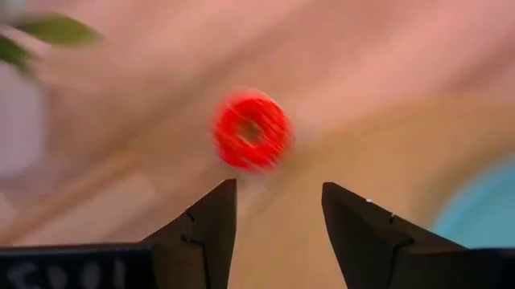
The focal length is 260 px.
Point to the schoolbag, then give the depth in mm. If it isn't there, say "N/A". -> N/A
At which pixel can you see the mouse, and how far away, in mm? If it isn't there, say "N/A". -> N/A
Is the target, the tiny red donut at (250, 131), left or right of where the fingers are? If it isn't there, say "N/A". -> left
